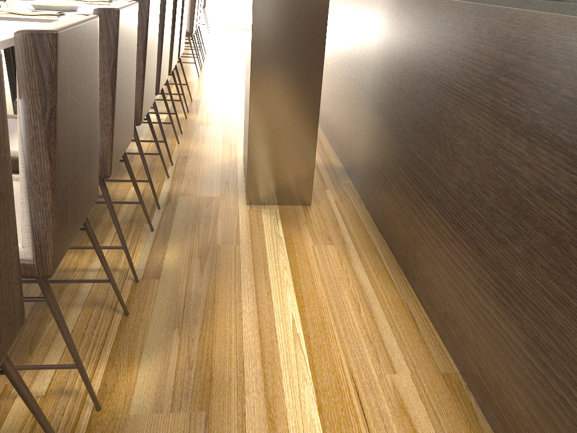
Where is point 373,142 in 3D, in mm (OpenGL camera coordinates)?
(399, 250, -2348)

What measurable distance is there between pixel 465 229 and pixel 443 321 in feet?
1.08

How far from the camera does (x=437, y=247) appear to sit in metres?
1.61

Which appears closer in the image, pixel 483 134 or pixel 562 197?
pixel 562 197

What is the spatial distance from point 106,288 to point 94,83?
2.56ft

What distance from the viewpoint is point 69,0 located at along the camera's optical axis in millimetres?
3387

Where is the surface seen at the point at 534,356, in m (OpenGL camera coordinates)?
(0.54, -0.35, -1.10)

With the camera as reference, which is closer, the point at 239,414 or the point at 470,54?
the point at 239,414

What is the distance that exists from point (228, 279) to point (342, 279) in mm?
423

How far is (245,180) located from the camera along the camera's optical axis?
2.56 m

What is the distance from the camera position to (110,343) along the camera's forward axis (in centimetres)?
147

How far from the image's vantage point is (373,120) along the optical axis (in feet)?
7.69

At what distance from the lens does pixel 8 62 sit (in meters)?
2.82

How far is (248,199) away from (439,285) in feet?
3.51

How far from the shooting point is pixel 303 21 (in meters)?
2.08

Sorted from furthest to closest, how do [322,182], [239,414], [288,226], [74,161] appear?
[322,182]
[288,226]
[239,414]
[74,161]

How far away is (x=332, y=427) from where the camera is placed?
1244mm

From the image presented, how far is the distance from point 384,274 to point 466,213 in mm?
560

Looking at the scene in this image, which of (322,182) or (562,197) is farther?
(322,182)

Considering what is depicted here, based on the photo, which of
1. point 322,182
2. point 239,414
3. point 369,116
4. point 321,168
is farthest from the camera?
point 321,168

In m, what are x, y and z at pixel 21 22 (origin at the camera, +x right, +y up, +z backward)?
(-1.14, 0.74, -2.14)

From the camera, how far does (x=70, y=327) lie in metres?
1.52

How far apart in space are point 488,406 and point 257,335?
2.20 feet
